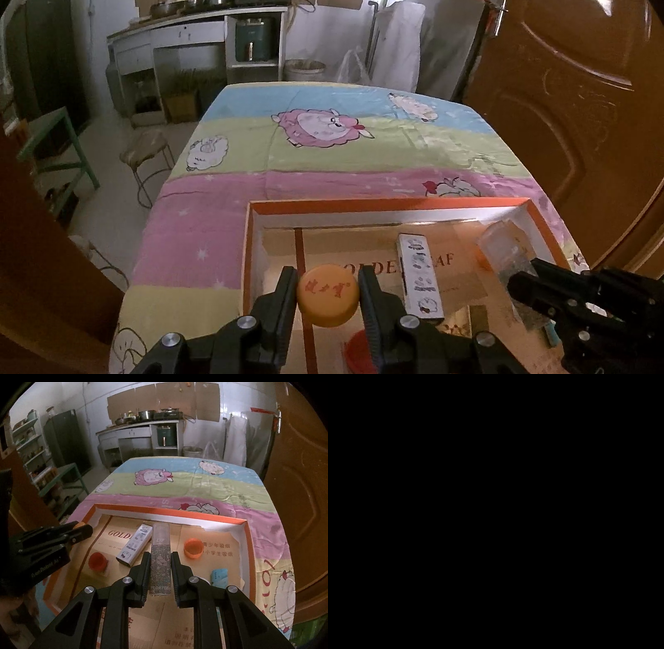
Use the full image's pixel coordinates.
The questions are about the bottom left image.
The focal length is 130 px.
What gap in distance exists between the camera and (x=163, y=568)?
11.0 cm

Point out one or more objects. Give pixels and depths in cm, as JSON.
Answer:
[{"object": "orange-rimmed tray", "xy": [247, 537], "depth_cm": 16.4}]

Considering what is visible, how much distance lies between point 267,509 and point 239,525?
0.468 feet

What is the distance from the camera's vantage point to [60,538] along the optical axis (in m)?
0.104

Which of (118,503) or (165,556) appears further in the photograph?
(118,503)

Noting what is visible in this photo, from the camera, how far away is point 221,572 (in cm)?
14.4

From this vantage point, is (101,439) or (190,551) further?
(101,439)

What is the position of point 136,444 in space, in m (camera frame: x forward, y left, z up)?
(1.652, 0.398, 1.183)

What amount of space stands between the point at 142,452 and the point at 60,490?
1.363 m

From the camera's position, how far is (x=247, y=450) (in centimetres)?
101.9

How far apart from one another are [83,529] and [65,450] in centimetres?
260.6

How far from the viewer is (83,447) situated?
6.362ft

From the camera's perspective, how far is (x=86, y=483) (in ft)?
5.974

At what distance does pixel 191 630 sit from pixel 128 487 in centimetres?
34.5

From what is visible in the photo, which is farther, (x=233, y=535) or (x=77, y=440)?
(x=77, y=440)

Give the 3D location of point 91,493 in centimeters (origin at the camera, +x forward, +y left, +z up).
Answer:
(33.7, 21.5, 8.8)

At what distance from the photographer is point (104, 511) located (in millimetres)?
252

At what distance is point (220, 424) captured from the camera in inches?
48.78
